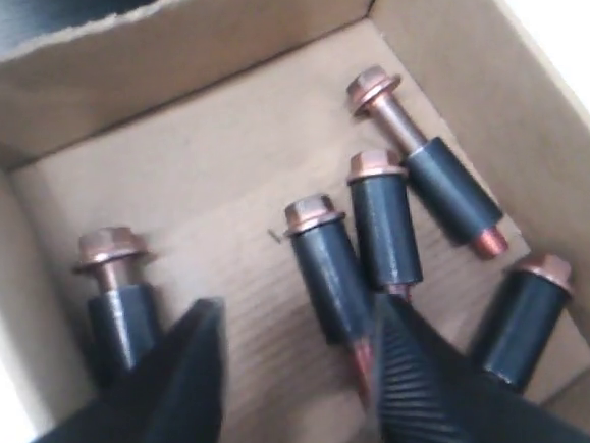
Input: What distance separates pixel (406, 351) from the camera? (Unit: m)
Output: Around 0.092 m.
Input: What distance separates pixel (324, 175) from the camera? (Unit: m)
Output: Around 0.169 m.
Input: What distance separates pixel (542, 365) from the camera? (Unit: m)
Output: Around 0.171 m.
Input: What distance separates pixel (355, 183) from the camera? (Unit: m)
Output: Around 0.161 m.
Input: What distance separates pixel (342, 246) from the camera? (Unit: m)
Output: Around 0.152 m.
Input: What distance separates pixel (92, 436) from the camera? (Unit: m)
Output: Around 0.067 m.
